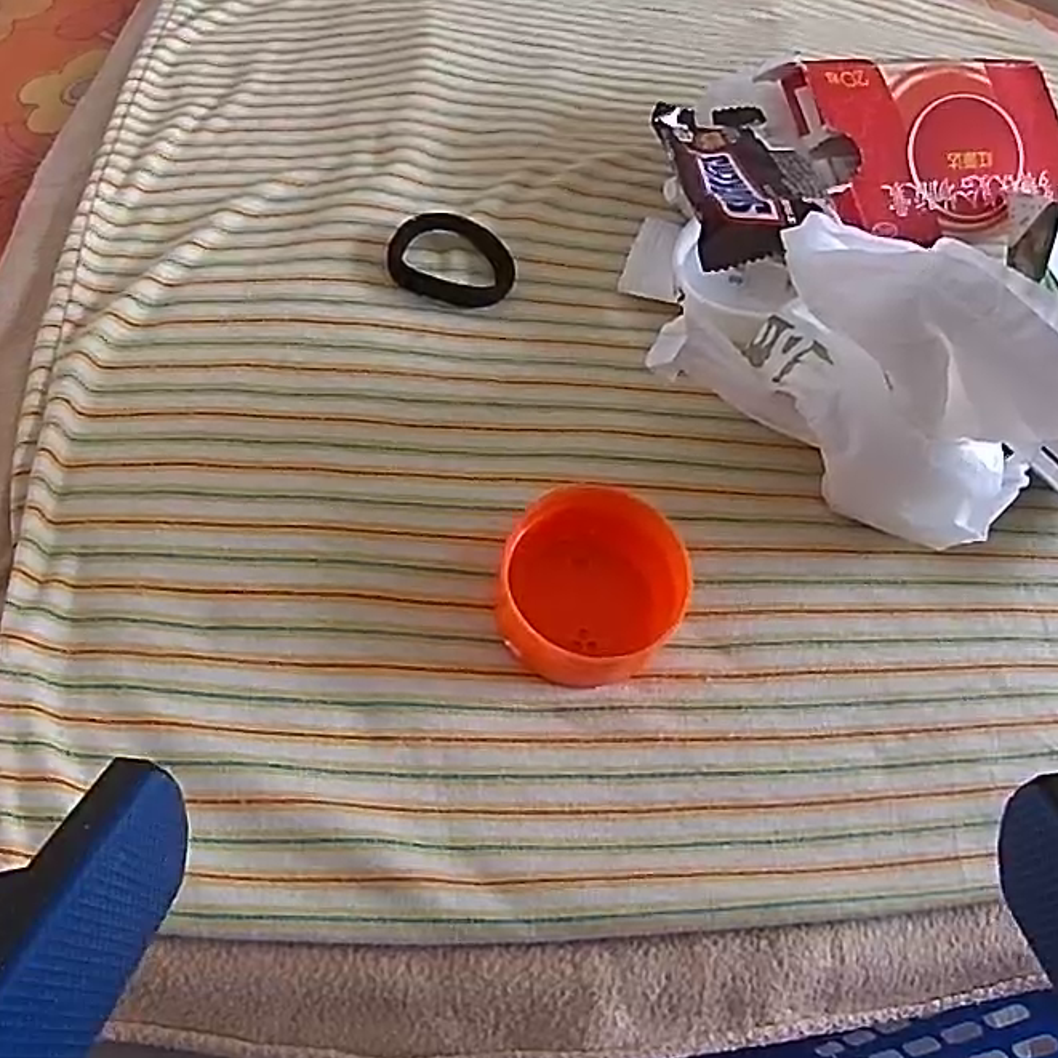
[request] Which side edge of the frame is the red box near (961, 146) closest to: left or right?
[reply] right
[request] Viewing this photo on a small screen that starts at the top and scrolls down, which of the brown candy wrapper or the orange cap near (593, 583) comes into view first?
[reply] the brown candy wrapper
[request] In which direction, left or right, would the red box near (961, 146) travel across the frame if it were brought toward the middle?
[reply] left
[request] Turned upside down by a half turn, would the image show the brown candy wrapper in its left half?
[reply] yes
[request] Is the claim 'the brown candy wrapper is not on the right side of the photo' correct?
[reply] no
